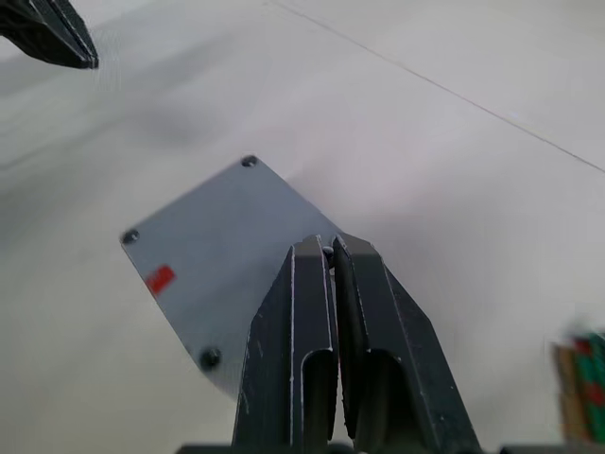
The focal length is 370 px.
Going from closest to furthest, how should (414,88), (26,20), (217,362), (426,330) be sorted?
(426,330) → (217,362) → (26,20) → (414,88)

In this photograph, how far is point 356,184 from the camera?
224mm

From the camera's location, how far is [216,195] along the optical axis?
5.90 inches

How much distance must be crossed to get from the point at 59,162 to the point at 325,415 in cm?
29.3

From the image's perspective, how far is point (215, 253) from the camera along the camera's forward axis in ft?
0.442

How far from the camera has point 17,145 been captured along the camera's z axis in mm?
295

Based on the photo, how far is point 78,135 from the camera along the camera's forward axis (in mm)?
293

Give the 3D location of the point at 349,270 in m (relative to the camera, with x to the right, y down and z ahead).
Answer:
(0.010, 0.009, 0.076)

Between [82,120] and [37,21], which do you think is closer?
[37,21]

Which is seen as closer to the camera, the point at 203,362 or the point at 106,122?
the point at 203,362

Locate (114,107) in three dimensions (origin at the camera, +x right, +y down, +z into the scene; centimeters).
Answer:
(-15.6, -9.9, 31.0)

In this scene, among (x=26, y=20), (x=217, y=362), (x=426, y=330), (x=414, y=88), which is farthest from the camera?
(x=414, y=88)

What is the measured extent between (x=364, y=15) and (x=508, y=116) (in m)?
0.188

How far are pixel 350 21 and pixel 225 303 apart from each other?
328 mm

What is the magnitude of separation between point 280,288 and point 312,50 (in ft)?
0.997

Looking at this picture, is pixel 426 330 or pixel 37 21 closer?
pixel 426 330

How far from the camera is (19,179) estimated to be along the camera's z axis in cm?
27.0

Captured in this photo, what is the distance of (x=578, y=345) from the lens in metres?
0.154

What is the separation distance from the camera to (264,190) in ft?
0.495

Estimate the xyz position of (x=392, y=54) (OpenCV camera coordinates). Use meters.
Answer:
(0.078, -0.143, 0.309)

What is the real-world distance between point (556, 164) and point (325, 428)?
0.733 feet

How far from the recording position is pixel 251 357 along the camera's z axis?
0.062m
